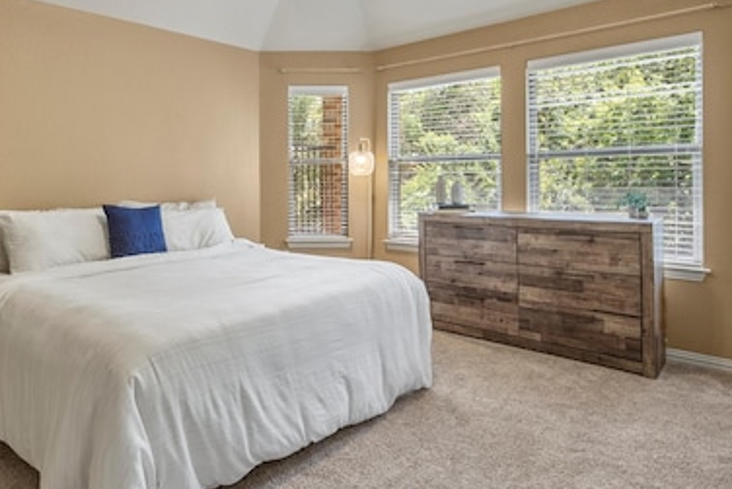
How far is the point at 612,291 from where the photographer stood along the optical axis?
3.65 meters

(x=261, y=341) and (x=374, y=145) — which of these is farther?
(x=374, y=145)

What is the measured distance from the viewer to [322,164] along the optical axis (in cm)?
515

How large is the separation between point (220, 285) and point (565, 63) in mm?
3116

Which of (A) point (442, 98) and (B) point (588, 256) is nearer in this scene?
(B) point (588, 256)

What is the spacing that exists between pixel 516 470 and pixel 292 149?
3.46 meters

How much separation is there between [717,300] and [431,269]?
1759 millimetres

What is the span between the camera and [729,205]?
3.74 metres

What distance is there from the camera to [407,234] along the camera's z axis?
17.0ft

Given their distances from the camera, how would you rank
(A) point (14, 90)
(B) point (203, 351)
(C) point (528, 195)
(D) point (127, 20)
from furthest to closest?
(C) point (528, 195)
(D) point (127, 20)
(A) point (14, 90)
(B) point (203, 351)

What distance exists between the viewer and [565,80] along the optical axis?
13.9ft

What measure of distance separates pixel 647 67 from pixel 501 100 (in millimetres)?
996

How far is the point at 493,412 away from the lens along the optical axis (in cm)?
299

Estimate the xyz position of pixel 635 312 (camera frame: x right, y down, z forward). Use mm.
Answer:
(1563, 374, 3597)

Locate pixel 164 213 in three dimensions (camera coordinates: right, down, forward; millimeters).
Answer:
(-1475, -227, 3726)

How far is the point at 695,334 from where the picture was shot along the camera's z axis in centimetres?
392

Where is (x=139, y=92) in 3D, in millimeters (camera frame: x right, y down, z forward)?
(-1786, -1191, 3885)

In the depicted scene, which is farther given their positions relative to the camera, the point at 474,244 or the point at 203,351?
the point at 474,244

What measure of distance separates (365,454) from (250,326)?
0.80 metres

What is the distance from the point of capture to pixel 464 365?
3.66 metres

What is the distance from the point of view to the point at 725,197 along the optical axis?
3.74m

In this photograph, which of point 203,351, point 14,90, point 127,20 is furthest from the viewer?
point 127,20

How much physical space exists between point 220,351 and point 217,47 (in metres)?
3.33
